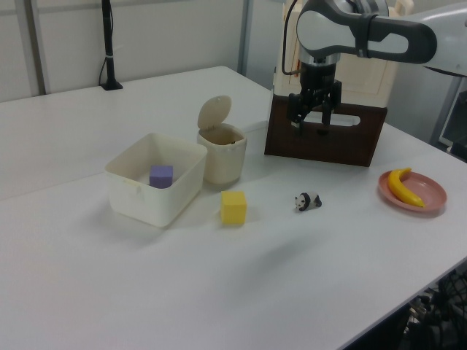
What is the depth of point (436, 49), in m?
0.642
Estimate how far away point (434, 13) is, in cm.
64.7
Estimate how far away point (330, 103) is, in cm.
101.0
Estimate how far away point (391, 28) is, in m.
0.665
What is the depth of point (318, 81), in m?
0.935
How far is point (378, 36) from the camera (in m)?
0.682
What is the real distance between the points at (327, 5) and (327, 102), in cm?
29.2
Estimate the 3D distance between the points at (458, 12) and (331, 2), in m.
0.203
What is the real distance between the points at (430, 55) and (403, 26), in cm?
5.9
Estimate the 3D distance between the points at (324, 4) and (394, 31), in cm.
14.0
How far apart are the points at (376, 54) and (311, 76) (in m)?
0.243
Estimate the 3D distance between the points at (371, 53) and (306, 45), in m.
0.125
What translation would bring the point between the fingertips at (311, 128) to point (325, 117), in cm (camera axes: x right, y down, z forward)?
3.5, -2.9, 1.1
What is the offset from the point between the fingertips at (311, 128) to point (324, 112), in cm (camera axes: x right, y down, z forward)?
3.1, -3.9, 1.0
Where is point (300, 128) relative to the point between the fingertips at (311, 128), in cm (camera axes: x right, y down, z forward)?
-3.2, 0.4, -4.2
